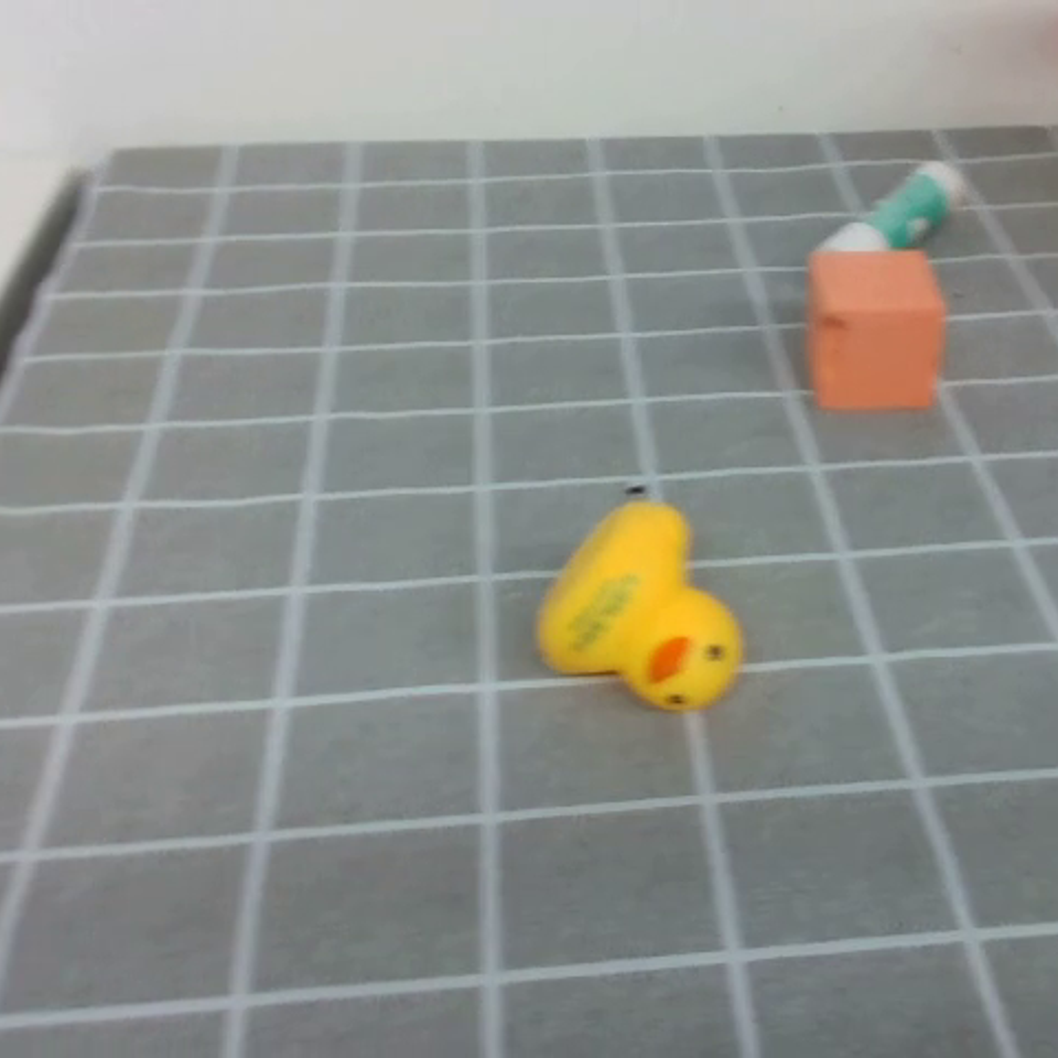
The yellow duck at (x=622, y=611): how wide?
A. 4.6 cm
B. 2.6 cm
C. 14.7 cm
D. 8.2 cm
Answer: A
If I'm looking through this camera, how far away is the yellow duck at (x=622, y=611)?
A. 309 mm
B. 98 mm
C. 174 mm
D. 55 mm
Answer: A
